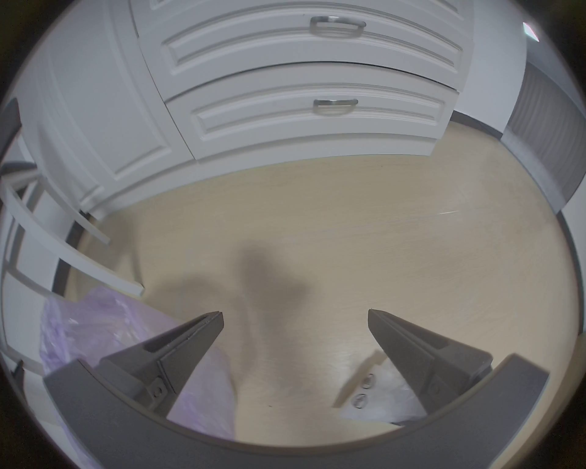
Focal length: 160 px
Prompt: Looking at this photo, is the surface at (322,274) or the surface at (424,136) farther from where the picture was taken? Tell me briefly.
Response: The surface at (424,136) is deeper.

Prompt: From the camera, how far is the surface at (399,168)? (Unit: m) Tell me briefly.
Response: Around 0.409 metres.

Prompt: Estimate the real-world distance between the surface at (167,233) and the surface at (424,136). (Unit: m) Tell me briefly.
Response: I get 0.839 metres.

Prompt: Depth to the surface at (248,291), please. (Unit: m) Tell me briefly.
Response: About 0.276 metres.

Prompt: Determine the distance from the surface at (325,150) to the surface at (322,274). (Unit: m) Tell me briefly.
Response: Roughly 0.360 metres in a straight line.

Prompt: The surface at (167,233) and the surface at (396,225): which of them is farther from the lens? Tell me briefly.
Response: The surface at (167,233) sits farther back.

